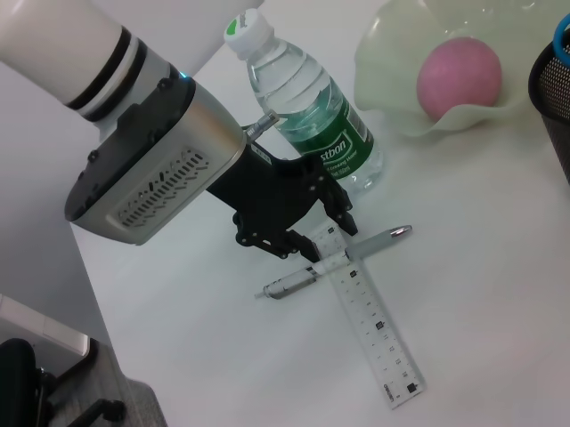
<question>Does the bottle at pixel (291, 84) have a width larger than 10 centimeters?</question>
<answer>nope</answer>
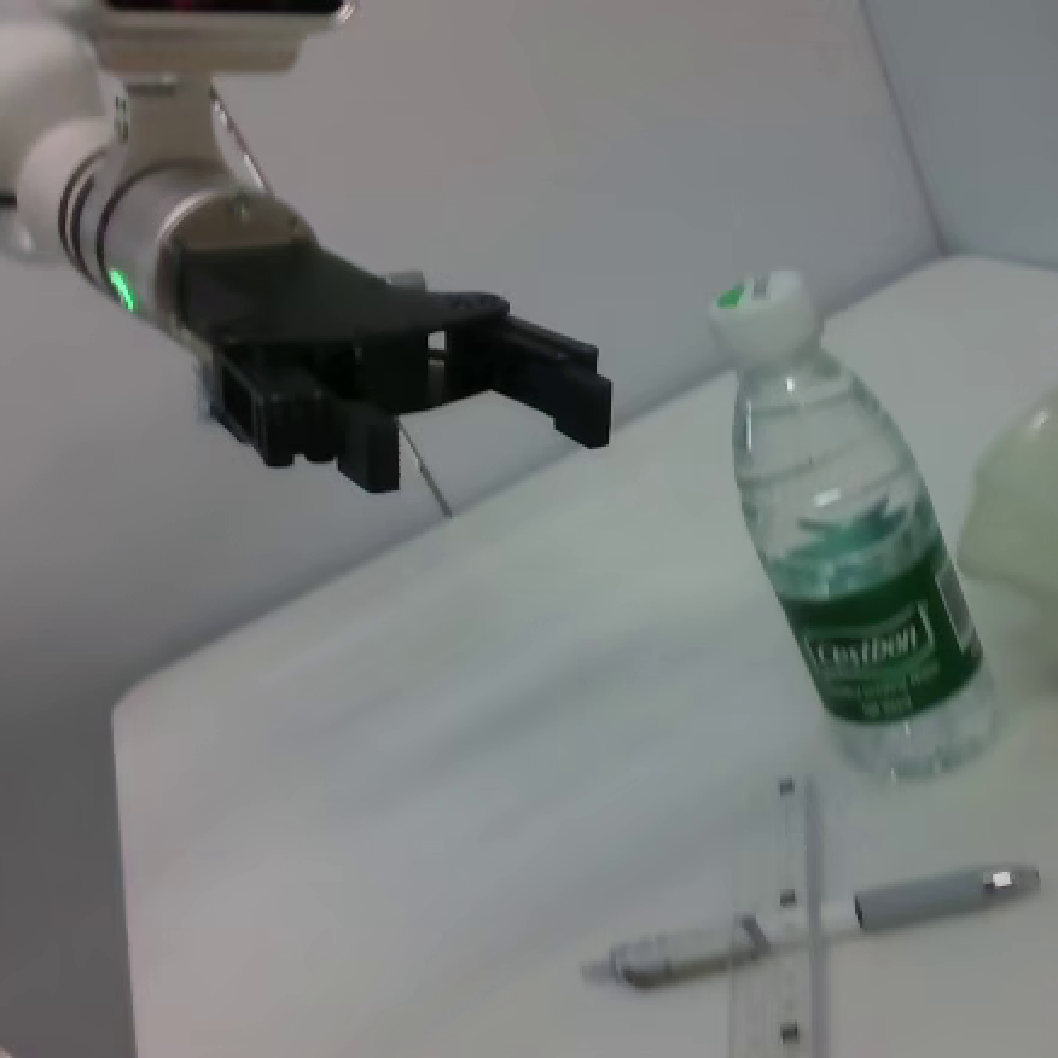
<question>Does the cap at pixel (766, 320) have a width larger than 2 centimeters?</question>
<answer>yep</answer>
